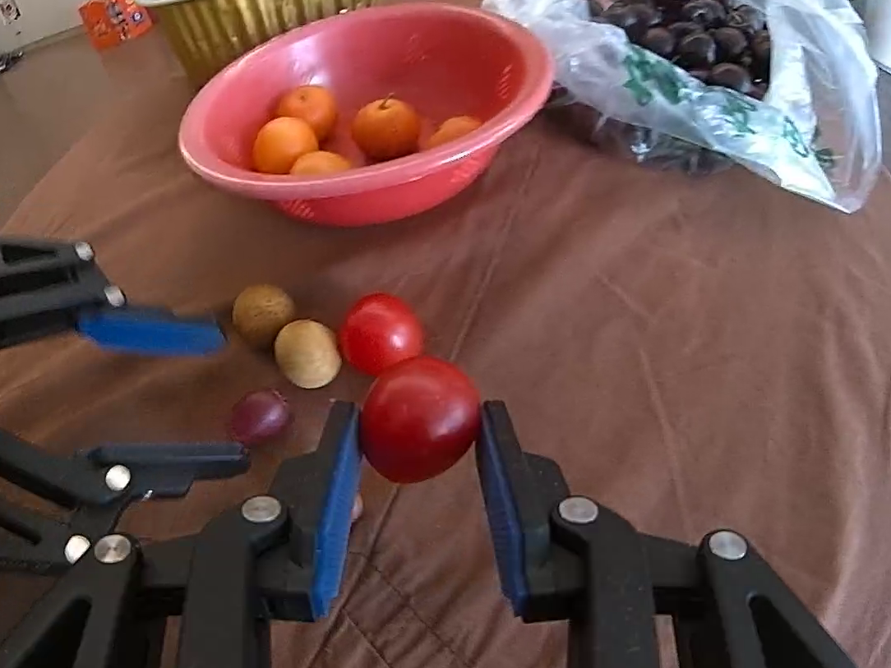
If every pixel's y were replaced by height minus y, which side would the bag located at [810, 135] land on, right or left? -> right
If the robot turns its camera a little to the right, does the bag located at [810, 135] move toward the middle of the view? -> yes
